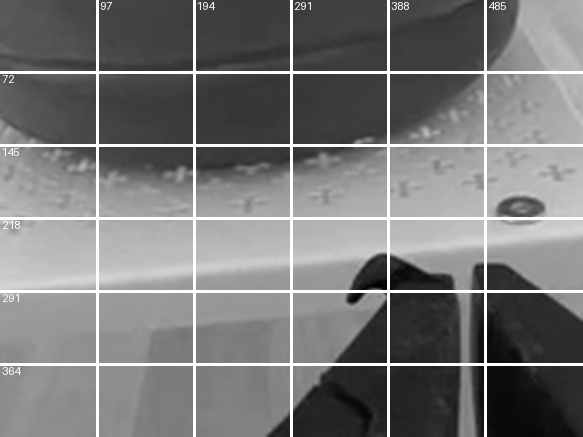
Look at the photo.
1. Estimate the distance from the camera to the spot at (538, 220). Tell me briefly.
About 0.187 metres from the camera.
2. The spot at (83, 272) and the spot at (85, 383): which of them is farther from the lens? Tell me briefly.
That would be the spot at (85, 383).
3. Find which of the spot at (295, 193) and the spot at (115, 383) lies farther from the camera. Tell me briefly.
The spot at (115, 383), I'd say.
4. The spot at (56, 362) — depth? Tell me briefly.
0.384 metres or so.
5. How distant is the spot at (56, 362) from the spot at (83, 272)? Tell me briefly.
Around 0.203 metres.
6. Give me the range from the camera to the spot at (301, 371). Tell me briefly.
It's roughly 0.361 metres from the lens.
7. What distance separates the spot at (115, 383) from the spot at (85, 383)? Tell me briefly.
Looks like 0.011 metres.
